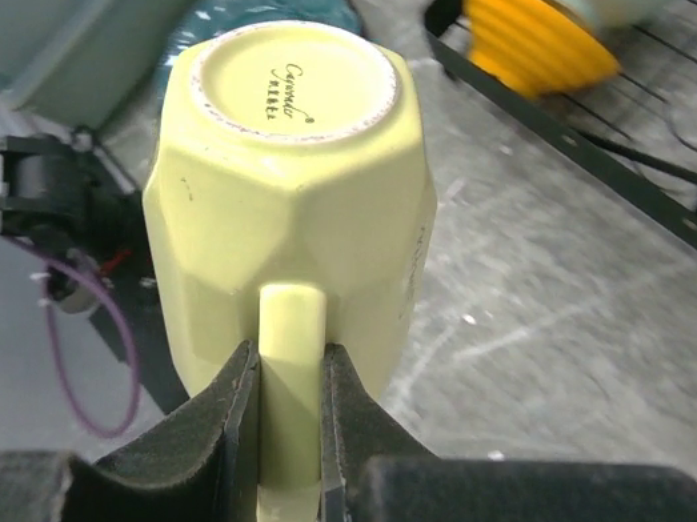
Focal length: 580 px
Between pixel column 452, row 63 and pixel column 315, row 352, the nearer to the camera turns out to be pixel column 315, row 352.
Between pixel column 583, row 140 and pixel column 333, row 213, the one more in the foreground is pixel column 333, row 213.
The depth at pixel column 537, row 164 is 47.5 centimeters.
Pixel column 275, row 177 lies at roughly 11.7 centimeters from the camera.
Pixel column 329, row 213 is at a depth of 12.4 centimeters.
The real-world distance between pixel column 452, row 63 and pixel column 315, row 352 is approximately 40.3 centimeters.
